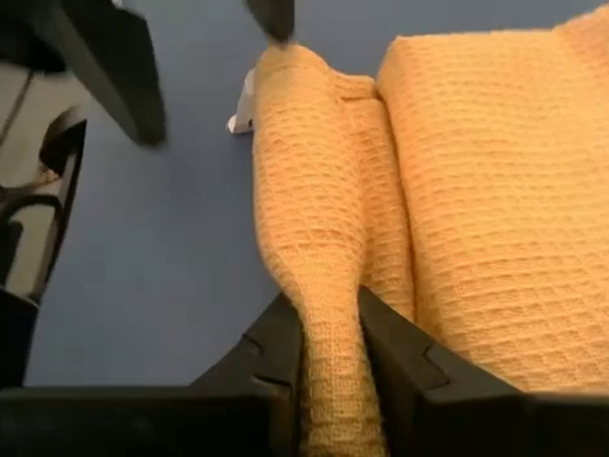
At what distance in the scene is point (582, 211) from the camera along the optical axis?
113 millimetres

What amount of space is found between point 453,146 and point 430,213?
2.3cm

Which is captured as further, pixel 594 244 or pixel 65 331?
pixel 65 331

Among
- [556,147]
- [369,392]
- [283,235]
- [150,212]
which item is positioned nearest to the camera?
[369,392]

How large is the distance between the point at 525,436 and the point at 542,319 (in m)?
0.067

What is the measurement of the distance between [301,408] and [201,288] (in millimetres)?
69

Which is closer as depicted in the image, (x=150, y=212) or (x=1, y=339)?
(x=1, y=339)

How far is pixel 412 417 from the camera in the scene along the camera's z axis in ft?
0.204

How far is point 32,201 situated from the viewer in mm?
188

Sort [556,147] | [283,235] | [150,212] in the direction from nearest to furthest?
[283,235]
[556,147]
[150,212]

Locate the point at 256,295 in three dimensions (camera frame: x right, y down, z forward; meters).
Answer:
(-0.015, 0.021, 0.129)

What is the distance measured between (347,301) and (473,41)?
108 millimetres

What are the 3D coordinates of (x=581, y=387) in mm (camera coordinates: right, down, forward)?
(60, 35, 91)

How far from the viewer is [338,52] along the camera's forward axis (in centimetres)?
18.9

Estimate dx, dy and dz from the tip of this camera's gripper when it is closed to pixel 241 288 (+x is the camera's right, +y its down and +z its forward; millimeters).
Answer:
(-27, 0, 22)

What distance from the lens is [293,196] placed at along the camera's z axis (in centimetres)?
10.4

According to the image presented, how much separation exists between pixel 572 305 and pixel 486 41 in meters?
0.094

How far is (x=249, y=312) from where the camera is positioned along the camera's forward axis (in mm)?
126

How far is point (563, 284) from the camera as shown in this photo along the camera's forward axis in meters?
0.100

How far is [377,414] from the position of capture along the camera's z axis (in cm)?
7.6

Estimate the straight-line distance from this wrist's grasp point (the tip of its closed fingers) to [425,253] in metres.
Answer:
0.029

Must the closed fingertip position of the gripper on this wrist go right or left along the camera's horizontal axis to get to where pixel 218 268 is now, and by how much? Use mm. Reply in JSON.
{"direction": "left", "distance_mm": 35}

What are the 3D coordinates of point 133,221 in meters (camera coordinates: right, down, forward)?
(-0.069, -0.003, 0.164)

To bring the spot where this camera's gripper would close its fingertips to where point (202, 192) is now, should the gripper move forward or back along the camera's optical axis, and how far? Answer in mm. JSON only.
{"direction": "forward", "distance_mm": 52}

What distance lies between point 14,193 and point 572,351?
21.9cm

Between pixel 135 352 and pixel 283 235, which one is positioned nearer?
pixel 283 235

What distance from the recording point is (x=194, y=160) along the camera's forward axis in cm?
17.4
